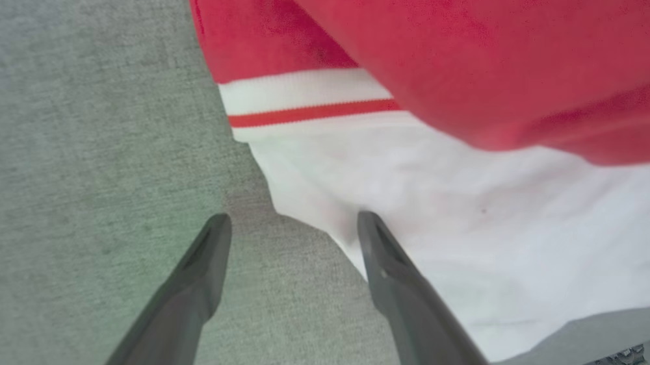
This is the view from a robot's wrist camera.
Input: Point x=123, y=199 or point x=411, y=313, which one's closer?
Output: Going with point x=411, y=313.
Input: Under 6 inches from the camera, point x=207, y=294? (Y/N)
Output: Y
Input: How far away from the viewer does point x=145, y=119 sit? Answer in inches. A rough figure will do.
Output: 4 inches, roughly.
